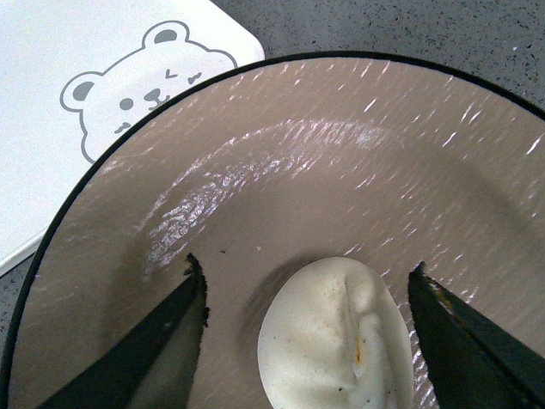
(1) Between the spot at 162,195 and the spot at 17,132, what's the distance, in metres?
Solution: About 0.16 metres.
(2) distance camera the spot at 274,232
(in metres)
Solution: About 0.15 metres.
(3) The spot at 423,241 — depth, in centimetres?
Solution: About 14 centimetres.
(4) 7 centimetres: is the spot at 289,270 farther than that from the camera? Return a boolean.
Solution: True
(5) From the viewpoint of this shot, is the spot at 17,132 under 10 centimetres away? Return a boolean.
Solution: False
